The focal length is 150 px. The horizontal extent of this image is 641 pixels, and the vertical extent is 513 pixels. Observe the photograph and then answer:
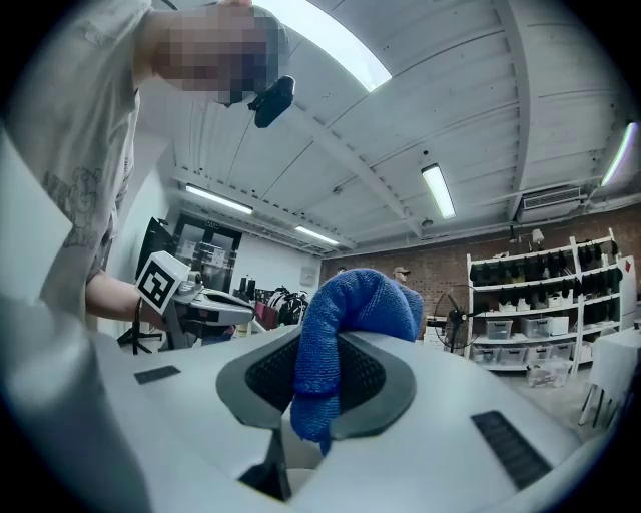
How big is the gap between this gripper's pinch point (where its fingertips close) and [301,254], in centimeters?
549.1

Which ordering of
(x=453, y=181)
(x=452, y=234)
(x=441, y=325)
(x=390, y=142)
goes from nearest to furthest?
(x=390, y=142) < (x=453, y=181) < (x=441, y=325) < (x=452, y=234)

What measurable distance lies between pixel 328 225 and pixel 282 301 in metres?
2.711

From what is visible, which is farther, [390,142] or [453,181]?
[453,181]

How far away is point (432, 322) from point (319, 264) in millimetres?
4181

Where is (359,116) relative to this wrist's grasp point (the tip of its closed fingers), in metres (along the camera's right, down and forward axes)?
(0.406, -1.437, 1.116)

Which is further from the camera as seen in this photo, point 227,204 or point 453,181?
point 227,204

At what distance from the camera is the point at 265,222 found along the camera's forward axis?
385.5 cm

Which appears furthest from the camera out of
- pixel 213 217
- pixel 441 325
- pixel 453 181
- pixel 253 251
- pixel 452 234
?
pixel 253 251

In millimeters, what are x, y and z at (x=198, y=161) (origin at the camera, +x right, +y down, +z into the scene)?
(-2000, -1497, 1897)

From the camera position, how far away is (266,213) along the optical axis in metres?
3.133

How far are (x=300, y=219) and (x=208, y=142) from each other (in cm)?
244.4

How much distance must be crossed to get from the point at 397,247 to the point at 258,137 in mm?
3738

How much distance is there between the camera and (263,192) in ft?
9.070

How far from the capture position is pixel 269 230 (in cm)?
460.2

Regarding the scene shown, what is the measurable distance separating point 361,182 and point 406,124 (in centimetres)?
109.3

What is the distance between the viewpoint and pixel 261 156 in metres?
1.882

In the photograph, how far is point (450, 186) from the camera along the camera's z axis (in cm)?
185.1

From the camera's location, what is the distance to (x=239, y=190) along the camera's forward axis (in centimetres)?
272.1

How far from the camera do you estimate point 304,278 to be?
5.378m

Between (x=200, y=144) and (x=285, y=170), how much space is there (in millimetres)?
1354

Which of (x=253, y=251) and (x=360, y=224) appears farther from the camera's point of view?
(x=253, y=251)

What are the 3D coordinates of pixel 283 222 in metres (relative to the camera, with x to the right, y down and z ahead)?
(-0.965, -0.791, 3.983)

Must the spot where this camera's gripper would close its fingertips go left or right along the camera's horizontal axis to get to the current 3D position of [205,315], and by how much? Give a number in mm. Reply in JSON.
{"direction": "left", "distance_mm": 176}

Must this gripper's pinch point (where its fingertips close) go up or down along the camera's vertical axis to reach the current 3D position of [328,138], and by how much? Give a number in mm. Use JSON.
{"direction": "up", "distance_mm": 1285}

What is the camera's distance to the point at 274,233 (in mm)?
4743

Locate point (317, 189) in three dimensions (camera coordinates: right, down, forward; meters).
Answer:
(-0.033, -1.092, 2.543)
